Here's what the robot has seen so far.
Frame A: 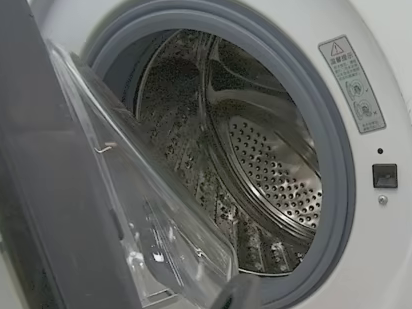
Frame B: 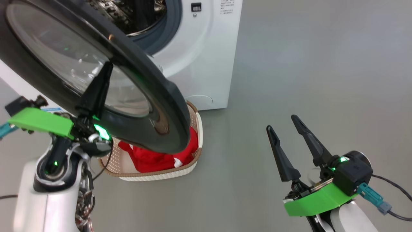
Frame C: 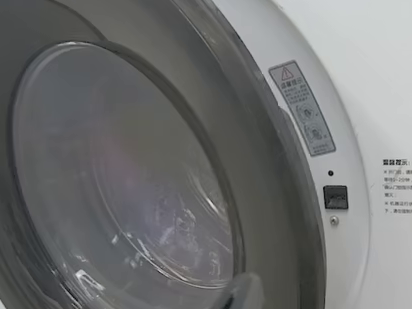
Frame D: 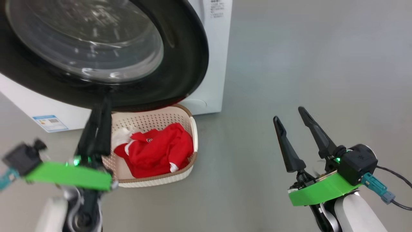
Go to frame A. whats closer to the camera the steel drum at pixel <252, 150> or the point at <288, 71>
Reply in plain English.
Comparing the steel drum at pixel <252, 150> and the point at <288, 71>, the smaller distance from the camera belongs to the point at <288, 71>.
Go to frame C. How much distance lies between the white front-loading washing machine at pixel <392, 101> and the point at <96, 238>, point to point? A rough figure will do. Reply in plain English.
From the white front-loading washing machine at pixel <392, 101> to the point at <96, 238> it is 407 millimetres.
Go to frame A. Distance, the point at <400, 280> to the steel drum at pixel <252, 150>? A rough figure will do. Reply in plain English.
The estimated distance from the steel drum at pixel <252, 150> to the point at <400, 280> is 544 millimetres.
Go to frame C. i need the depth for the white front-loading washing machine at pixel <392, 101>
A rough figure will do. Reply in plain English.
The white front-loading washing machine at pixel <392, 101> appears at a camera distance of 371 millimetres.
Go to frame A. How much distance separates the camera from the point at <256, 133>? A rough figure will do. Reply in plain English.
The depth of the point at <256, 133> is 924 millimetres.
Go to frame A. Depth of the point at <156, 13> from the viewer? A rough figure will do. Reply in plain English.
The estimated depth of the point at <156, 13> from the camera is 516 millimetres.
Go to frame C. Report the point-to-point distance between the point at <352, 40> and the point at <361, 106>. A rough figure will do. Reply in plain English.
The direct distance between the point at <352, 40> and the point at <361, 106> works out to 49 millimetres.
